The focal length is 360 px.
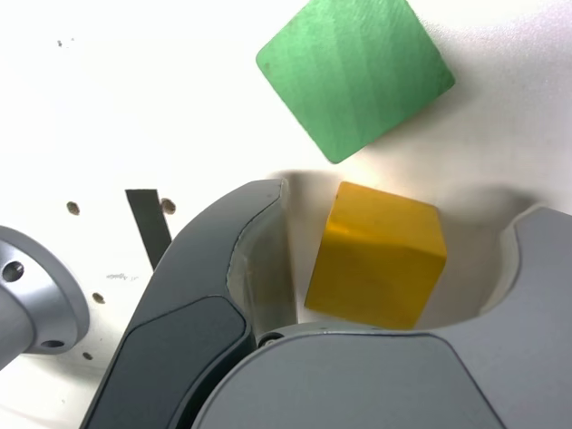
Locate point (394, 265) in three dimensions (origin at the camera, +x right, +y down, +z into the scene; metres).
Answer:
(0.036, 0.017, 0.117)

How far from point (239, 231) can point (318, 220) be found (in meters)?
0.076

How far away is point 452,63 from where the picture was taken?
0.121 m

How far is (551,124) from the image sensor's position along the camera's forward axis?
122 millimetres

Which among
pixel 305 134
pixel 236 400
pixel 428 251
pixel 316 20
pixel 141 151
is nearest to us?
pixel 236 400

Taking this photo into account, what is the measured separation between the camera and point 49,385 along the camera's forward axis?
1.007 feet

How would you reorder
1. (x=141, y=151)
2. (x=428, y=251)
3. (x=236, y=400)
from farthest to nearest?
1. (x=141, y=151)
2. (x=428, y=251)
3. (x=236, y=400)

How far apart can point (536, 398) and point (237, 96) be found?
0.135 m

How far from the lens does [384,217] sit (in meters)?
0.128

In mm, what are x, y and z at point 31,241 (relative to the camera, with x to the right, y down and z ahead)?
(-161, 17, 221)

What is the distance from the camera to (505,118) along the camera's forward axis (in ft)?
0.409

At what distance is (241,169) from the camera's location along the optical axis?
0.161 meters

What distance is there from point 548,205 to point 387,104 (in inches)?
3.38

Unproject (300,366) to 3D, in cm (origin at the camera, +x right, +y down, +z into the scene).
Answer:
(0.2, 2.4, 5.6)

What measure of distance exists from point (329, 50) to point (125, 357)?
0.086 m

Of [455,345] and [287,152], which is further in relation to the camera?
[287,152]

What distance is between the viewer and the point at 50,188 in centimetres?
19.9

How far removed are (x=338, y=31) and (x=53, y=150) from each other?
0.167m

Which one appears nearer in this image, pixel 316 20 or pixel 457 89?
pixel 316 20

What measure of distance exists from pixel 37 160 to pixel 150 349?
17.7 centimetres

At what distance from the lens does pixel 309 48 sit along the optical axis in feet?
0.309

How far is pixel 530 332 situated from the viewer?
5.8 centimetres

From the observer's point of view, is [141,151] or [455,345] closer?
[455,345]
